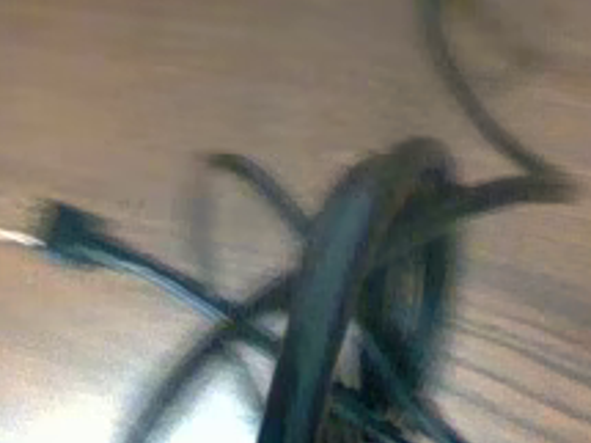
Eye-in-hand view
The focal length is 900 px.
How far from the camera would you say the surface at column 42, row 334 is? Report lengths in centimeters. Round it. 44 cm or so.
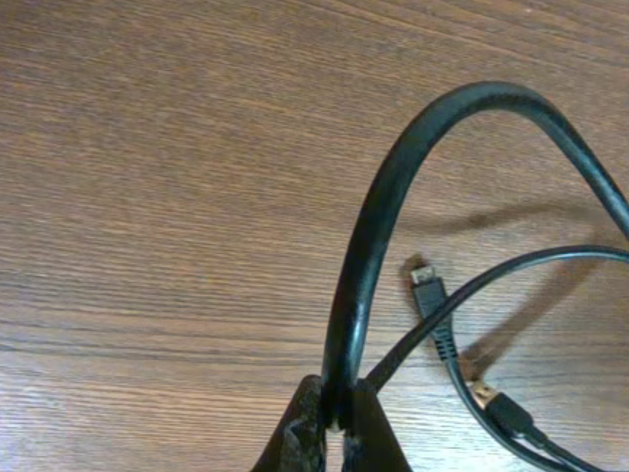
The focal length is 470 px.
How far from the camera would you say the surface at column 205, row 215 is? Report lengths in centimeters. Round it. 21 cm or so.
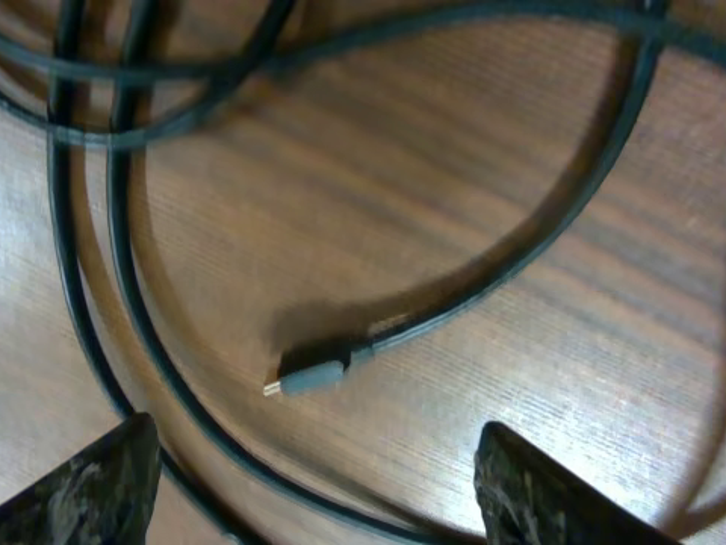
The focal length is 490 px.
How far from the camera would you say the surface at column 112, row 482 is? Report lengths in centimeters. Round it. 7 cm or so.
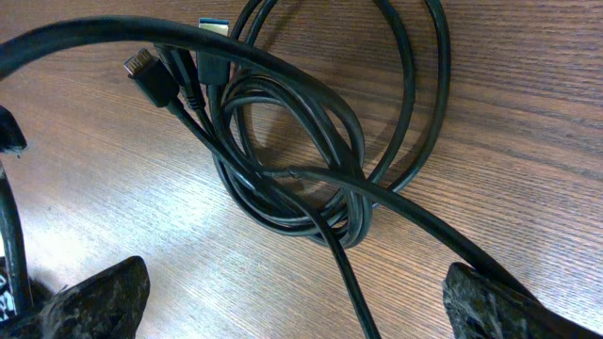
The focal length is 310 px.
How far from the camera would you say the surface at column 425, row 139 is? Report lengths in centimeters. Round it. 16 cm or so.
